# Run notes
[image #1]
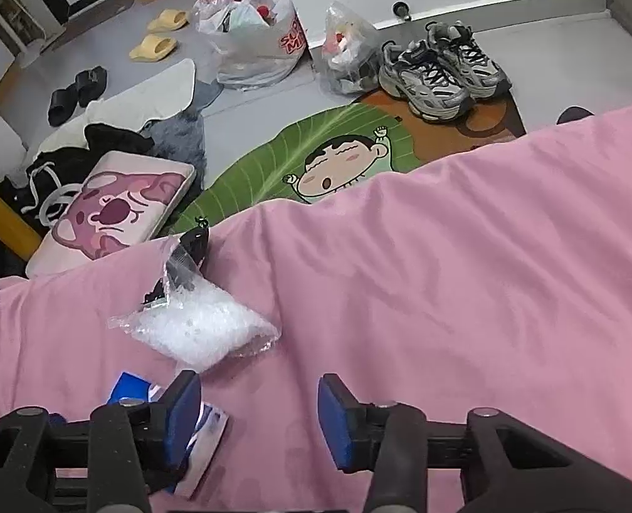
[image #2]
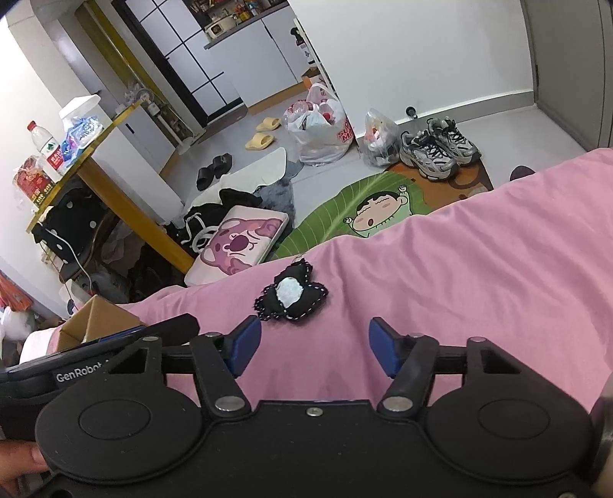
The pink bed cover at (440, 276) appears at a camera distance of 21.0 centimetres.
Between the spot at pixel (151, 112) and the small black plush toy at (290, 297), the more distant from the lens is the spot at pixel (151, 112).
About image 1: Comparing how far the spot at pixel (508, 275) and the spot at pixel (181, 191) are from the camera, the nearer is the spot at pixel (508, 275).
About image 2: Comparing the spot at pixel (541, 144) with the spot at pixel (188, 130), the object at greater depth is the spot at pixel (188, 130).
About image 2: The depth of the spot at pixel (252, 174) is 142.7 centimetres.
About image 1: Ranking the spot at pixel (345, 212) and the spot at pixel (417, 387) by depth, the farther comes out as the spot at pixel (345, 212).
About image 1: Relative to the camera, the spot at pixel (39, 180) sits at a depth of 102.2 centimetres.
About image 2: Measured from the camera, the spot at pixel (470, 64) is 81.6 centimetres away.
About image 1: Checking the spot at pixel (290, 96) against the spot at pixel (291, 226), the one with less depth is the spot at pixel (291, 226).
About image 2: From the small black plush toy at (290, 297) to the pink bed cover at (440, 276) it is 12.8 centimetres.
